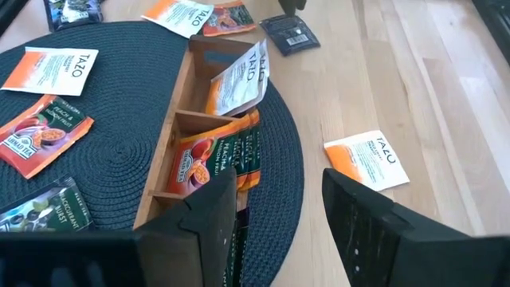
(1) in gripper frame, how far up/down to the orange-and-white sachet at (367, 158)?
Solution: Down: 6.3 centimetres.
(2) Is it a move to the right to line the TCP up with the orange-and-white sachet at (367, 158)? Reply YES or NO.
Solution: YES.
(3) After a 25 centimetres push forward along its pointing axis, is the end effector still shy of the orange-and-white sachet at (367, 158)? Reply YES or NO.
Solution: NO.
